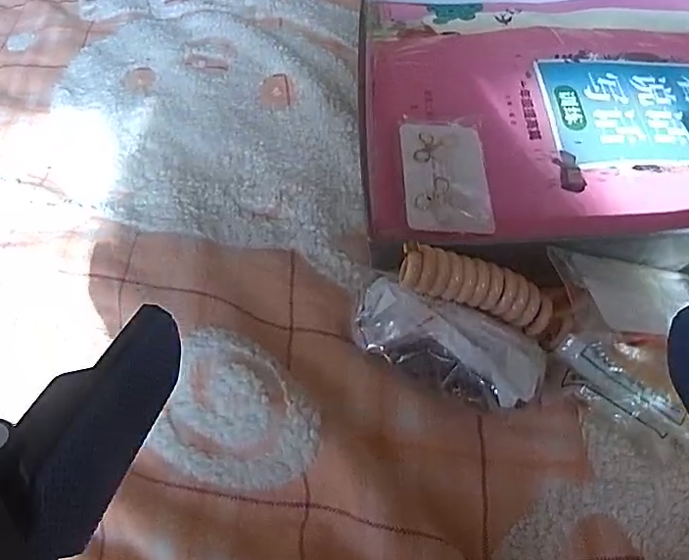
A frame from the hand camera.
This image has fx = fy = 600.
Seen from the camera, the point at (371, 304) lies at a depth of 22.6 cm.
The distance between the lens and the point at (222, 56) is 34.3 cm.
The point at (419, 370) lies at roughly 22.3 cm from the camera.
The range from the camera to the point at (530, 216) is 26.7 cm.
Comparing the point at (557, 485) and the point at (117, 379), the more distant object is the point at (557, 485).
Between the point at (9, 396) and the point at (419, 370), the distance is 17.4 cm.
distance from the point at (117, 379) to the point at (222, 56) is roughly 29.3 cm
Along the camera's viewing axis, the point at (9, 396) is 23.2 cm out.
